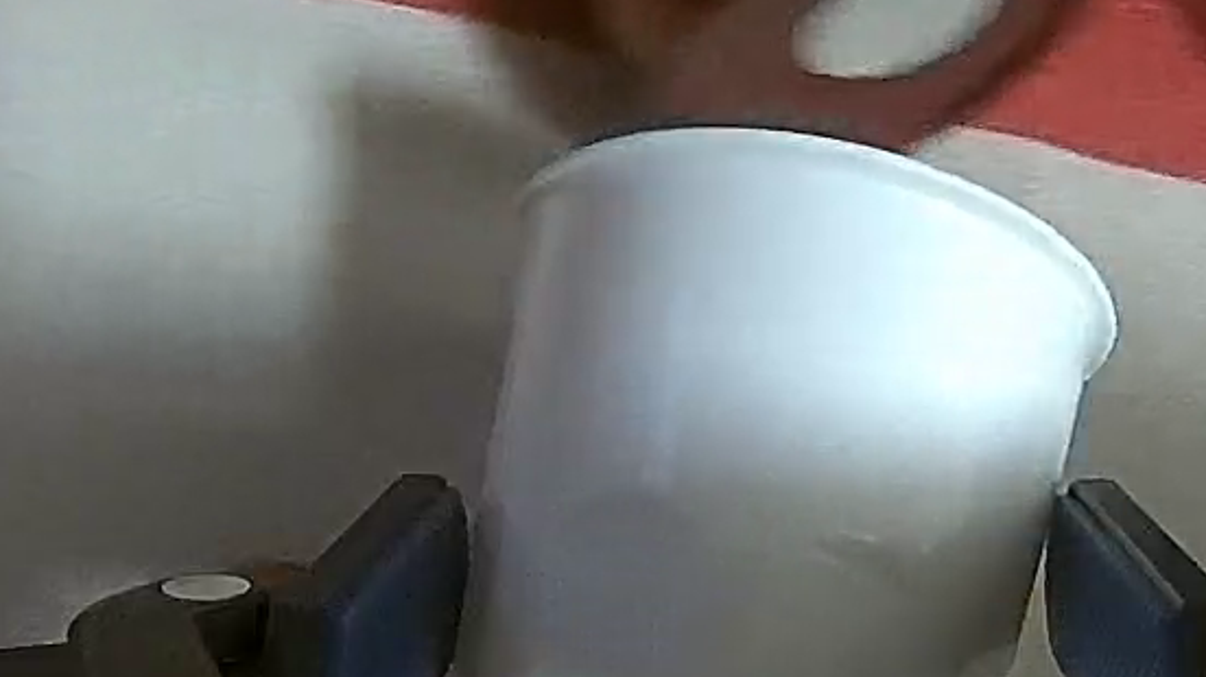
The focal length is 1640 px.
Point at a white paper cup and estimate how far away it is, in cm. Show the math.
Location: (796, 376)
Endpoints: (491, 452), (1032, 575)
Span in pixels = √((1032 - 491)² + (575 - 452)²) = 555 px
Physical span ≈ 4.8 cm
Depth = focal length · physical span / span in pixels = 1640 · 4.8 / 555 = 14.2 cm
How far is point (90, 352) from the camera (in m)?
0.18
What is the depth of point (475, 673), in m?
0.13
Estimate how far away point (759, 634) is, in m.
0.13
